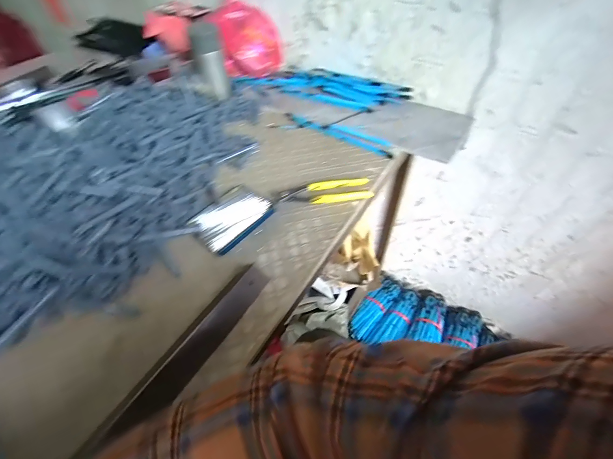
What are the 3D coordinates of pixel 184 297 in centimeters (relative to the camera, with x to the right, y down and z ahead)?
(-17.3, 9.6, 42.0)

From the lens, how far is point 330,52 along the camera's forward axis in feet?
2.532

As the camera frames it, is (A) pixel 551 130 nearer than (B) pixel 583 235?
Yes

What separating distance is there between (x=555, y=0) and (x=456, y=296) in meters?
0.883

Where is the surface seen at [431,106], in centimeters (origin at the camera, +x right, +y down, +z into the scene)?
(29.1, -28.6, 69.5)

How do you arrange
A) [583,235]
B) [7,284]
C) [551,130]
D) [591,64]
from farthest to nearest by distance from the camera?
[583,235]
[551,130]
[591,64]
[7,284]

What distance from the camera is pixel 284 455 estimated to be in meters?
0.200

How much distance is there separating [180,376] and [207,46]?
0.666 m

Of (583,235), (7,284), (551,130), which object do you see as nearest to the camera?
(7,284)

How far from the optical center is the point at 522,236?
81.2 cm

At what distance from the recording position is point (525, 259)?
0.849 meters

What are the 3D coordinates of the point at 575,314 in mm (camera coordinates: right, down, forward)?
(790, 249, 882)

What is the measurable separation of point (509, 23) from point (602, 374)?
25.79 inches

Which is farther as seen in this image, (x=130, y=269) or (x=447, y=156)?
(x=447, y=156)

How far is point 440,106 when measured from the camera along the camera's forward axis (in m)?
0.698

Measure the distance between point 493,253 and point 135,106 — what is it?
1.014 m

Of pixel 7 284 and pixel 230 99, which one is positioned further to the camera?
pixel 230 99

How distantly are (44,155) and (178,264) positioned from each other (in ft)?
0.997

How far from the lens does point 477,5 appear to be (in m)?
0.548

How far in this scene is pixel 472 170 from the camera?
761mm

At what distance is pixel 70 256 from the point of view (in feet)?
1.315

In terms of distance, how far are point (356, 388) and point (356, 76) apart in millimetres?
781

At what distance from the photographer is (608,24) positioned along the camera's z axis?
0.529m
